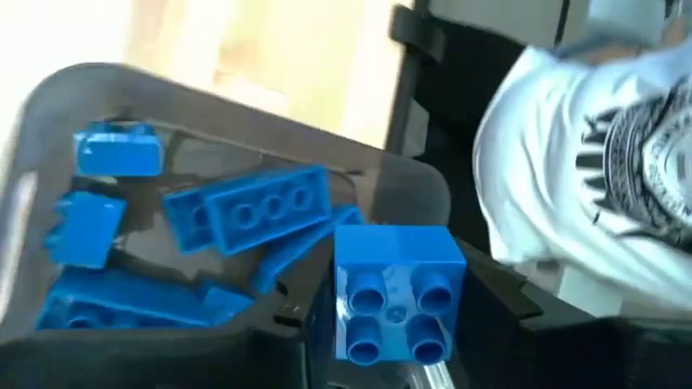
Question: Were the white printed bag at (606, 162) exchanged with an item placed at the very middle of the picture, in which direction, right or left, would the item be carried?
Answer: right

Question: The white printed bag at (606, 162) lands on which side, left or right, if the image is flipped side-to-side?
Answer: left

